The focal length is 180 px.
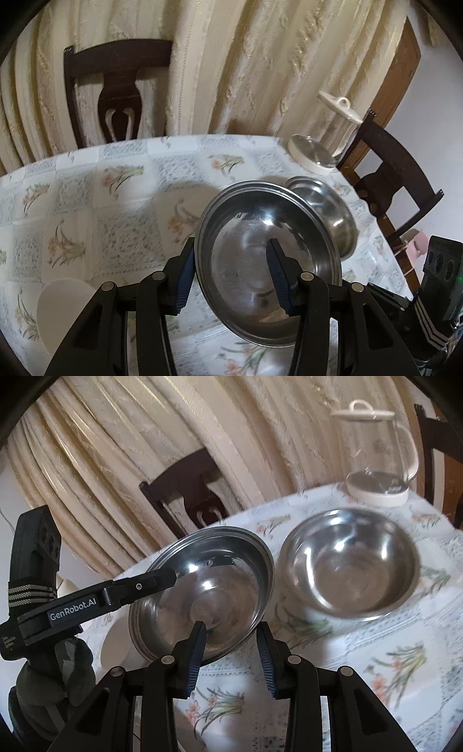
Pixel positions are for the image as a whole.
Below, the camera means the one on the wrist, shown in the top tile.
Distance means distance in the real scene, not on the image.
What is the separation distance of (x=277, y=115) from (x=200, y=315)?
27.94 inches

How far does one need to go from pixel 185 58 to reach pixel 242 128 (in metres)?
0.48

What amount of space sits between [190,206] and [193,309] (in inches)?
5.86

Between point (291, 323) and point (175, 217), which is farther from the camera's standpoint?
point (175, 217)

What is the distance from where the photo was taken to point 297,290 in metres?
0.07

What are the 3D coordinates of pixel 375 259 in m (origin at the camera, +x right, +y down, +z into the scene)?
(0.335, 0.148, 0.293)

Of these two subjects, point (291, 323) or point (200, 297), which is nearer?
point (291, 323)

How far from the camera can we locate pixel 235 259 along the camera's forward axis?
0.15 m

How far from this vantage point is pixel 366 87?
0.66 m

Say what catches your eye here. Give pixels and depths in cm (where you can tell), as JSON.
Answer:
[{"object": "white plate", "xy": [58, 307]}, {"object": "flowered counter", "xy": [86, 208], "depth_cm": 20.4}, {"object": "shiny steel plate", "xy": [248, 277], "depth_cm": 15.1}]

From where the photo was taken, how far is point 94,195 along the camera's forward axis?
0.730 feet

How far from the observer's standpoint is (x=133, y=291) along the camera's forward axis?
0.227 feet

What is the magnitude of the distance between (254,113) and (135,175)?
2.039ft

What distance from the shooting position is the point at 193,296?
0.18 meters

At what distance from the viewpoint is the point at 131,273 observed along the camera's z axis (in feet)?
0.58

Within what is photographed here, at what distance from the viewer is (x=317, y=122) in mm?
416

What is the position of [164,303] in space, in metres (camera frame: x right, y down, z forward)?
(-0.030, 0.047, 0.064)

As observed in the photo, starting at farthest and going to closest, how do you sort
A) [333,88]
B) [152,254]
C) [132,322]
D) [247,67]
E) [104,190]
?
1. [333,88]
2. [247,67]
3. [104,190]
4. [152,254]
5. [132,322]
